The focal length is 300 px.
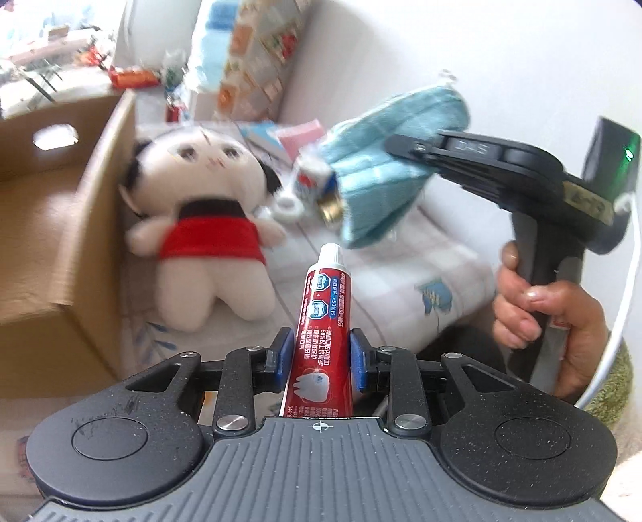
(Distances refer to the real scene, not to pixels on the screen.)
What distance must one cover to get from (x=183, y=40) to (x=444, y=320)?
2.52 metres

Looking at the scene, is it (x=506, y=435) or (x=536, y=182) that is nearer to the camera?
(x=506, y=435)

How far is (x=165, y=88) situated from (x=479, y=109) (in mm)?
2117

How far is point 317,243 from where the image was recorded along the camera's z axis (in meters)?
0.34

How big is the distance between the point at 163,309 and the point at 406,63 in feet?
1.94

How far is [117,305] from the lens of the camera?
0.611ft

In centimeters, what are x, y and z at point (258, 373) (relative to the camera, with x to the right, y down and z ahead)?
(-2.2, 3.6, 9.5)

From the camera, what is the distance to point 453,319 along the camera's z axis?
307 millimetres

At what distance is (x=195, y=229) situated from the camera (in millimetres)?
205

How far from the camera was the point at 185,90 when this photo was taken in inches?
35.08

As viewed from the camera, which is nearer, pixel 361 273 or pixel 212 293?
pixel 212 293

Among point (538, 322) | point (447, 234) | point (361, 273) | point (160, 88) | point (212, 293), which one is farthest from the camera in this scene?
point (160, 88)

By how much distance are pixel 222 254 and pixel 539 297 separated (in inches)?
8.36

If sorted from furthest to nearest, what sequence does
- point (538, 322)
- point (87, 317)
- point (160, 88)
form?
point (160, 88) → point (538, 322) → point (87, 317)

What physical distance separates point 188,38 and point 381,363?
2.56m

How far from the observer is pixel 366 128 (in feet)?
0.78

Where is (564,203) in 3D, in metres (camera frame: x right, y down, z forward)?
(0.134, -0.034, 0.125)

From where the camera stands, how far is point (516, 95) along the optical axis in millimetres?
335

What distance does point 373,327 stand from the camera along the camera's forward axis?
0.862ft

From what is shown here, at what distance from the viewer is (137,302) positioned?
0.710 ft

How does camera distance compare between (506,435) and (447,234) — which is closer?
(506,435)

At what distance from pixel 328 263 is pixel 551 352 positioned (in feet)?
0.54

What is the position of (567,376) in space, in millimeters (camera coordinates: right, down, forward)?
(163, 74, 140)
